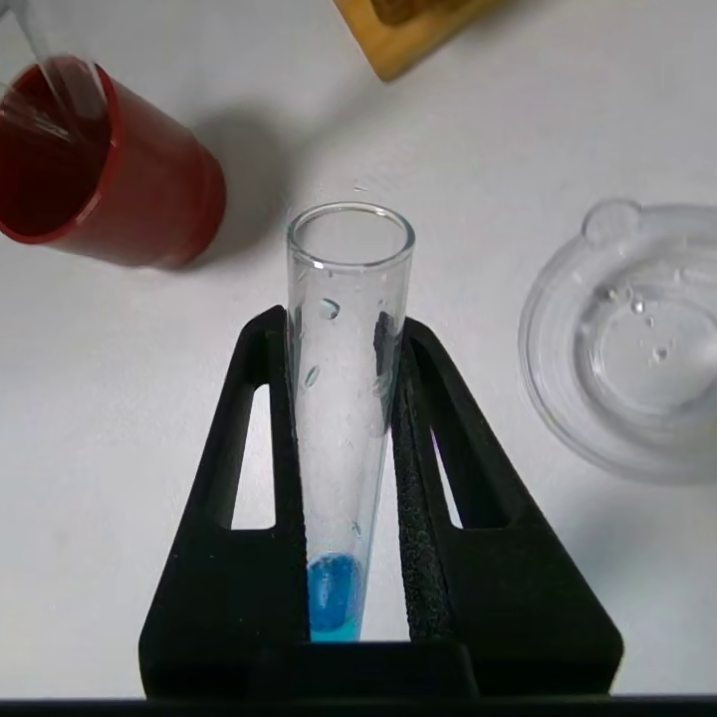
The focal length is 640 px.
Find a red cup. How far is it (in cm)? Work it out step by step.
Position in the image: (133, 215)
Opposite edges: (86, 255), (123, 85)
Span in pixels = sqrt((123 - 86)^2 + (255 - 85)^2) = 174 px
Physical span ≈ 7.2 cm
Distance = focal length * physical span / span in pixels = 640 * 7.2 / 174 = 26.5 cm
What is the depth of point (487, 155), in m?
0.28
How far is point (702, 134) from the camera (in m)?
0.24
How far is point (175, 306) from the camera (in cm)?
34.5
